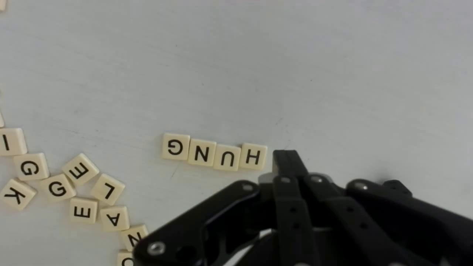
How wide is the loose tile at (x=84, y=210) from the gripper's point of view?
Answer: 2.0 cm
